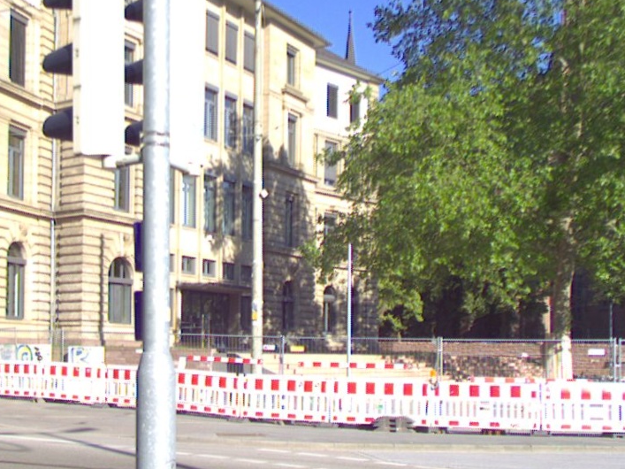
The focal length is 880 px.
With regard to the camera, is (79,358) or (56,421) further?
(79,358)

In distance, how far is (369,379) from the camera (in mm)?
31335

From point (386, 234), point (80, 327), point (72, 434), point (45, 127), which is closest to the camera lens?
point (45, 127)

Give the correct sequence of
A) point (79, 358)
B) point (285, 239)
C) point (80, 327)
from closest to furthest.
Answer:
point (79, 358), point (80, 327), point (285, 239)

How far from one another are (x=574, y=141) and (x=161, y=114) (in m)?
31.4

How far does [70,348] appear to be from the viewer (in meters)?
29.3

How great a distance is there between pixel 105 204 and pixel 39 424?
1924 cm

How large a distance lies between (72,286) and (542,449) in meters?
23.6

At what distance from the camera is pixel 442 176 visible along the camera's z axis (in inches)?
1172

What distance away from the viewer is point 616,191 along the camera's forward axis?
2836 centimetres

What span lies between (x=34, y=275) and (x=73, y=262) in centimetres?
169

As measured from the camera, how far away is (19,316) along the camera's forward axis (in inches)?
1349

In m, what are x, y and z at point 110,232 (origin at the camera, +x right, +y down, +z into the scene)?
(-8.49, -0.17, 36.70)

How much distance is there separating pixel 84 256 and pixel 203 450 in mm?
22556

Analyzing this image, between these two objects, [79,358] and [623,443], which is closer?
[623,443]

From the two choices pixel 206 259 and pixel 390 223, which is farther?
pixel 206 259

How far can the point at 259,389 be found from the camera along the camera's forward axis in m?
20.3

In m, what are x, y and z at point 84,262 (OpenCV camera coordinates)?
(-9.21, 1.01, 34.94)

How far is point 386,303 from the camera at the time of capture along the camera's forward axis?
70916mm

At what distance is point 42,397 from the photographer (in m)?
23.3

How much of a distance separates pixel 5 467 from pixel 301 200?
4194 centimetres

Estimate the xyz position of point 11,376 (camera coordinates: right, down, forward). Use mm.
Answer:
(-8466, 3835, 23722)

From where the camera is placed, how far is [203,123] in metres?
3.73
